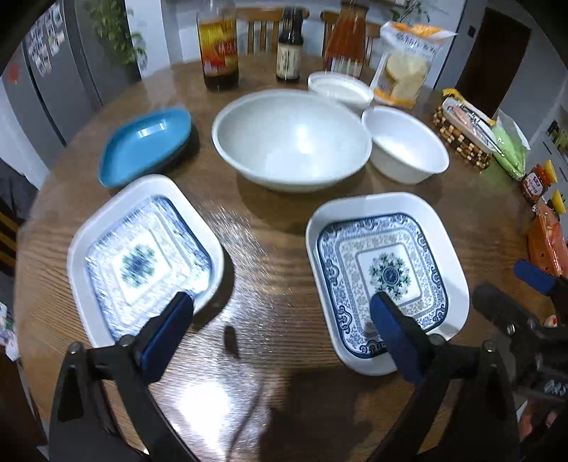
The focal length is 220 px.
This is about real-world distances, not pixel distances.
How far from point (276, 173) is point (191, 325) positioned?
0.525ft

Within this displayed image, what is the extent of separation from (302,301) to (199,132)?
24.1cm

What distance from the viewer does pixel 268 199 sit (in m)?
0.20

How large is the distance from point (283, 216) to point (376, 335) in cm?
13.0

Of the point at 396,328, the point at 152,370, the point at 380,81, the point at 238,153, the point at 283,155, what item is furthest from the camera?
the point at 380,81

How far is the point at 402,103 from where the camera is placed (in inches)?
12.44

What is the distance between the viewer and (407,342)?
2.72 inches

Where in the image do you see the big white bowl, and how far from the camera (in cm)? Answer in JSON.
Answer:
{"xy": [291, 139], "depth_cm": 23.2}

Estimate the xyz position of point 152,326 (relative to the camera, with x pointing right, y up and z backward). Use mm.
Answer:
(-55, -40, -73)

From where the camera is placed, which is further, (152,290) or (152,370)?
(152,290)

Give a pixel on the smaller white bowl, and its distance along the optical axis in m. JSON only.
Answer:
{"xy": [405, 146], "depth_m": 0.250}

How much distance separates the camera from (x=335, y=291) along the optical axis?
0.16 meters

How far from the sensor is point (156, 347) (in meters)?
0.07

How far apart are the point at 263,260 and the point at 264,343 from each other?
0.216 ft

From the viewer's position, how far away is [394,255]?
181 mm

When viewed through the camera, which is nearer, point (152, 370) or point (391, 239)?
point (152, 370)

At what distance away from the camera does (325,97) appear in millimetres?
210

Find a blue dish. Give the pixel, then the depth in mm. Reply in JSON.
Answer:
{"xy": [146, 146], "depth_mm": 231}

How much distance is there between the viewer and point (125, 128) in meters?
0.22

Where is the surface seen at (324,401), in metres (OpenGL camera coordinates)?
(0.029, -0.124, -0.123)
